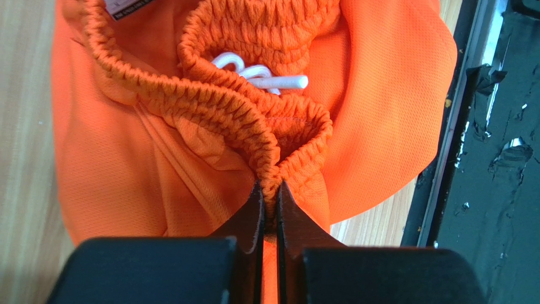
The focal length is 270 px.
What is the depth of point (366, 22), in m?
0.17
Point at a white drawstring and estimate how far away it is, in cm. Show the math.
Location: (257, 74)
Opposite edges: (212, 60), (301, 88)
Size in pixels = sqrt((301 - 212)**2 + (88 - 60)**2) = 93 px
Real size ~ 5.4 cm
Distance from the camera = focal length * real size / size in pixels = 270 * 5.4 / 93 = 15.7 cm
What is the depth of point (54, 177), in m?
0.19
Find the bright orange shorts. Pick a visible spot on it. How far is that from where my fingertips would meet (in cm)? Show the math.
Where the fingertips would meet: pixel (272, 189), depth ~ 14.9 cm
Bright orange shorts: pixel (171, 132), depth ~ 16.0 cm
Ahead = object depth - fingertip depth = 16.0 - 14.9 = 1.1 cm
Right of the fingertips ~ -5.9 cm
Down from the fingertips ~ -3.2 cm
Total distance = sqrt(ahead**2 + right**2 + down**2) = sqrt(1.1**2 + (-5.9)**2 + (-3.2)**2) = 6.8 cm
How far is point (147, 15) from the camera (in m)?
0.16
